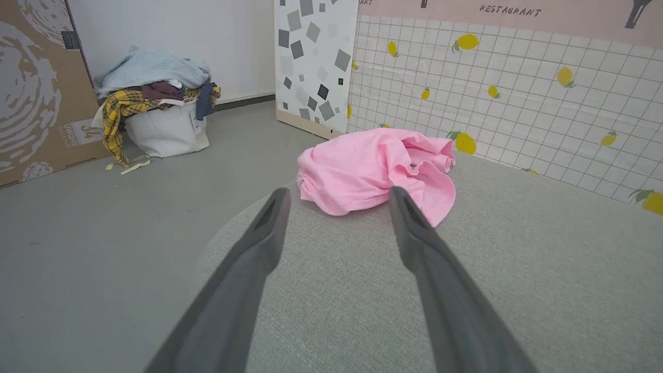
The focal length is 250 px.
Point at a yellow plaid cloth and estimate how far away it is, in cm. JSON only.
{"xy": [125, 104], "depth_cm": 96.9}
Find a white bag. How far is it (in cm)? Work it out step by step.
Location: (167, 131)
Opposite edges: (163, 110), (172, 155)
Size in the image = √((172 − 163)² + (155 − 110)²) = 46 px
True size ≈ 21.0 cm
Distance from the camera = focal length × true size / size in the image = 250 × 21.0 / 46 = 114.1 cm
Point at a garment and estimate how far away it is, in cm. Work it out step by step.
Location: (369, 161)
Opposite edges: (298, 164), (452, 181)
Size in the image = √((452 − 298)² + (181 − 164)²) = 155 px
True size ≈ 22.1 cm
Distance from the camera = focal length × true size / size in the image = 250 × 22.1 / 155 = 35.6 cm
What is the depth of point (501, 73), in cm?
82.3
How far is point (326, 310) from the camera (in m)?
0.228
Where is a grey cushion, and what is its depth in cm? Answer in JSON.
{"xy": [558, 247], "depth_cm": 28.3}
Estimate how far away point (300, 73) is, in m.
1.355
